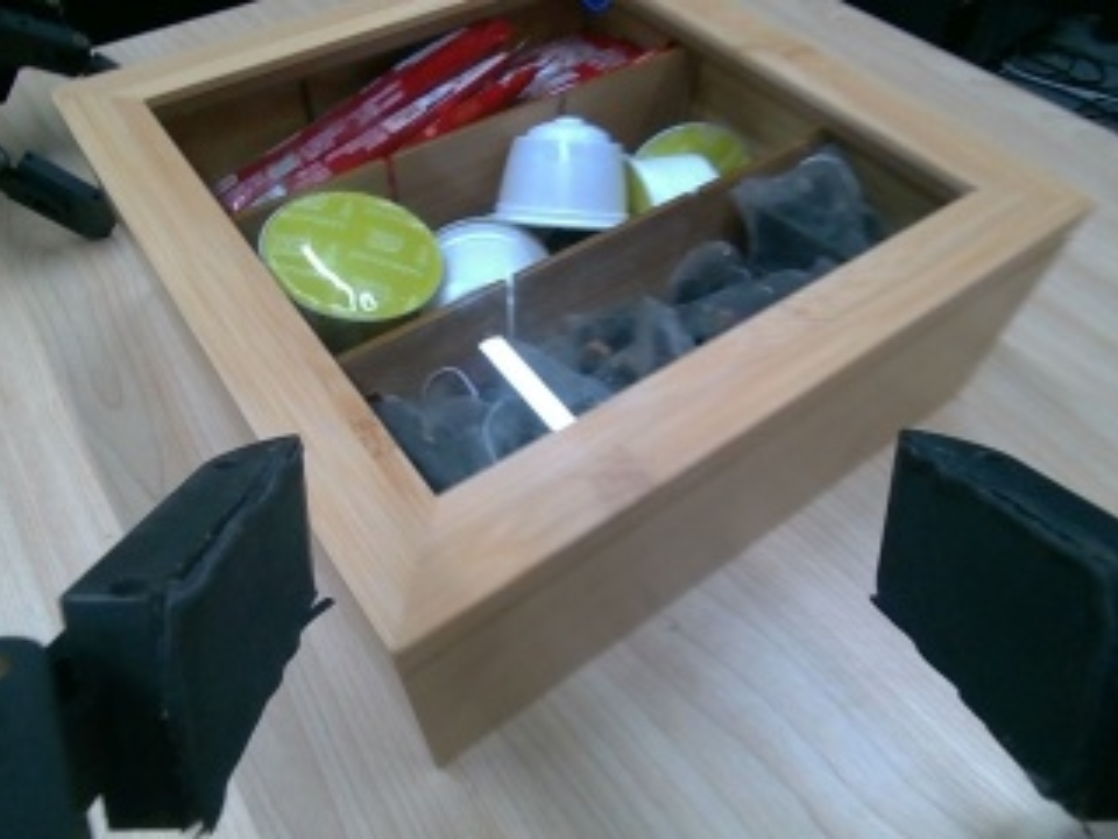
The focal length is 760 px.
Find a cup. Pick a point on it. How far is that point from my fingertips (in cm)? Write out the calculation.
Where the fingertips would meet: at (589, 463), depth ≈ 11.2 cm
Cup: at (564, 190), depth ≈ 24.7 cm
Ahead = object depth - fingertip depth = 24.7 - 11.2 = 13.5 cm
Right of the fingertips ≈ 0.2 cm
Down from the fingertips ≈ -8.1 cm
Distance = √(ahead² + right² + down²) = √(13.5² + 0.2² + (-8.1)²) = 15.7 cm
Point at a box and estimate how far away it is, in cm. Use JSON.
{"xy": [508, 568], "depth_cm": 14.4}
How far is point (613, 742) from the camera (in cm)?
20.7
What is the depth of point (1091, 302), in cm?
31.5
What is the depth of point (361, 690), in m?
0.214
